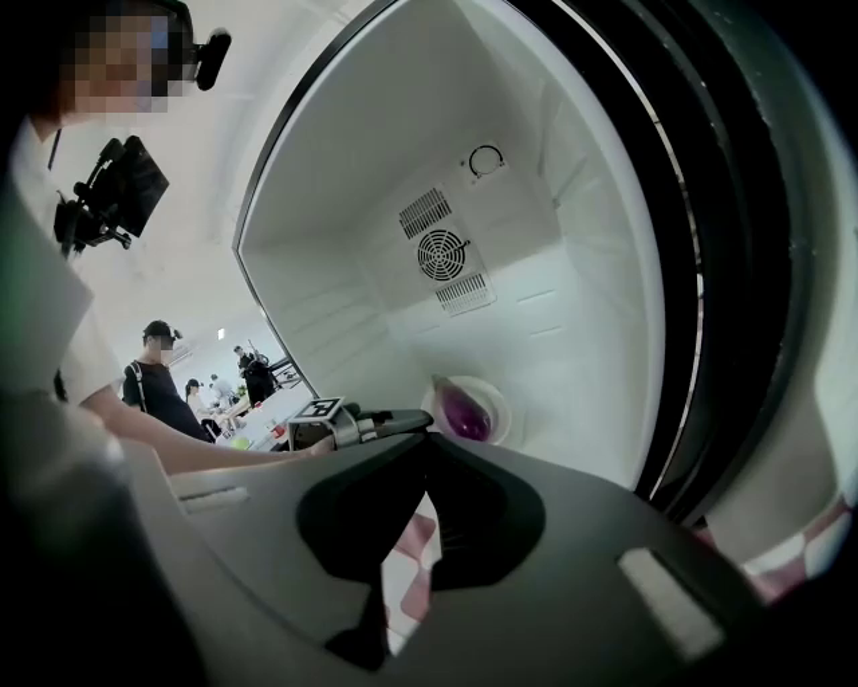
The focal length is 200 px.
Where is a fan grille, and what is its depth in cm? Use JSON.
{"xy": [443, 252], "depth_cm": 30.7}
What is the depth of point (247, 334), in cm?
351.9
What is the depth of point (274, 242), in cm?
23.8
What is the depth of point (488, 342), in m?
0.35
